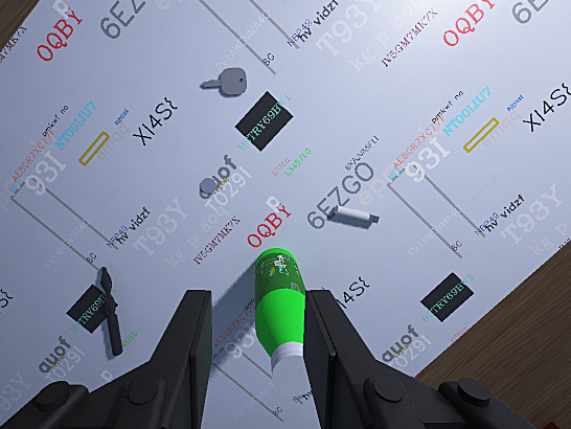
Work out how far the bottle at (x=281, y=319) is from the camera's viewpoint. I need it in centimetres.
Around 22.8 centimetres.
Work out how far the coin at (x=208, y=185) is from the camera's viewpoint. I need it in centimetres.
Around 32.4 centimetres.
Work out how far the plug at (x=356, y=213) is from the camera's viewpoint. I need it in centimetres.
Around 34.3 centimetres.
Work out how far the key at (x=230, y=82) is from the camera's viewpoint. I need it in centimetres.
Around 29.8 centimetres.
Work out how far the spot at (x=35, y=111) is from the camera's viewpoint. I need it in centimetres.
Around 28.3 centimetres.
